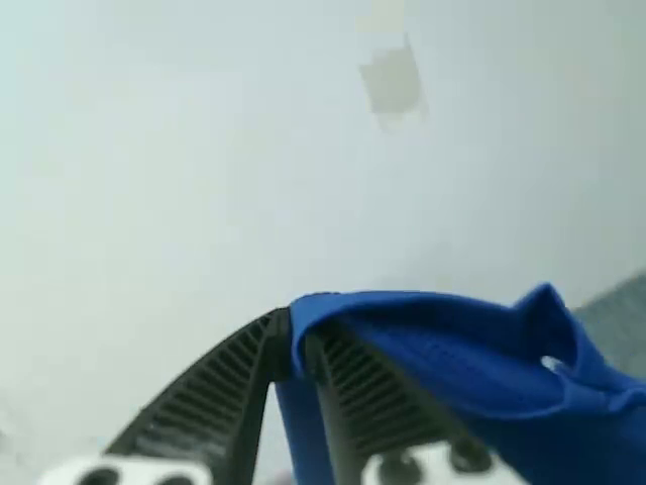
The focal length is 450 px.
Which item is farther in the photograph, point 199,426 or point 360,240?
point 360,240

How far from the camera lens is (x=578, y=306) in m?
0.605

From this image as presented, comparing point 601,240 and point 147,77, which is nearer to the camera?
point 147,77

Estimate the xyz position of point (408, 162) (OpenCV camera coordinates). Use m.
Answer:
(0.103, -0.096, 0.536)

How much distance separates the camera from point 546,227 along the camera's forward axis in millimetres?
567

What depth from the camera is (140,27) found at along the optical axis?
43.7 centimetres

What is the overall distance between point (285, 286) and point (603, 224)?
15.84 inches

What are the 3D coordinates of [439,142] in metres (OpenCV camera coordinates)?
(0.139, -0.118, 0.533)

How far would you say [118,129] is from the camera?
46.2 cm

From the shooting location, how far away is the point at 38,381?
0.543 m

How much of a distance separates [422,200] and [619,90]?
25.2 centimetres

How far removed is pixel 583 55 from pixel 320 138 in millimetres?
308

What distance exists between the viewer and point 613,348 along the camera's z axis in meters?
0.560

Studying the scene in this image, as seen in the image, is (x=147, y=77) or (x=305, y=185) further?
(x=305, y=185)

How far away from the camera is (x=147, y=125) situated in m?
0.466

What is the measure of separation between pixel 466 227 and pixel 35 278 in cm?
49.7

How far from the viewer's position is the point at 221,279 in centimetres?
53.3

